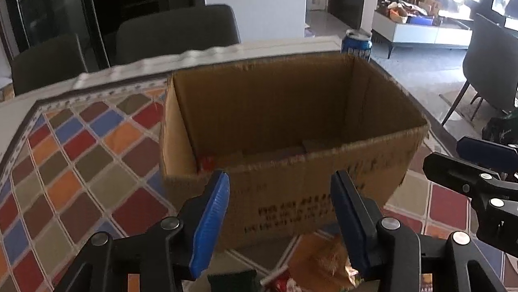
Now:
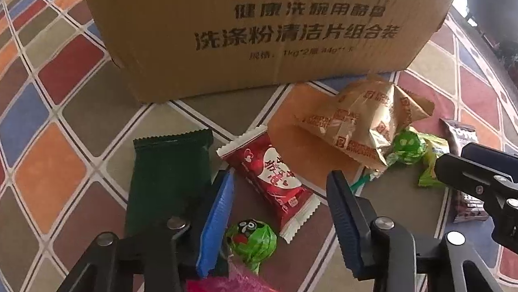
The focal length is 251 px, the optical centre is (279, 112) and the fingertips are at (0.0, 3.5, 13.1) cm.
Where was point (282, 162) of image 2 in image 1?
[297, 286]
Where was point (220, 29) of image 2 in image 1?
[258, 225]
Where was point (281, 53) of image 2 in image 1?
[293, 225]
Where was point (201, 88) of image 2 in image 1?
[245, 243]
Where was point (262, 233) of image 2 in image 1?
out of view
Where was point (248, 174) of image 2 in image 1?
out of view
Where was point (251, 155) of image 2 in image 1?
[279, 283]
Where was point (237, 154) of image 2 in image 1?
[272, 283]
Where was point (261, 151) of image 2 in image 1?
[285, 280]
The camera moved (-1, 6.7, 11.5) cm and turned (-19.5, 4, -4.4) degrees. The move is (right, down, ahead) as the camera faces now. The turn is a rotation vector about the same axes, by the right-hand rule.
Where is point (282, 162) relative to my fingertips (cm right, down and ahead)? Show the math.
Same point in image 1: (297, 286)
Lens distortion: too large to triangulate
Estimated depth: about 13.6 cm
Right of the camera = (x - centre x) * depth / focal length = (282 - 279) * 13.6 / 251 = 0.2 cm
Down from the camera = (y - centre y) * depth / focal length = (162 - 112) * 13.6 / 251 = 2.7 cm
Offset = (right, down, depth) - fingertips = (0.2, 2.7, 13.6) - (0.0, 3.5, 13.1) = (0.2, -0.8, 0.5) cm
Between the fingers? maybe
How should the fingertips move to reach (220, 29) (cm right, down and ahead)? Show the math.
Same point in image 1: (258, 225)
Lens distortion: too large to triangulate
Estimated depth: about 12.1 cm
Right of the camera: about -3.0 cm
Down from the camera: about -4.2 cm
Offset = (right, down, depth) - fingertips = (-3.0, -4.2, 12.1) - (0.0, 3.5, 13.1) = (-3.0, -7.7, -1.0) cm
Between the fingers? no
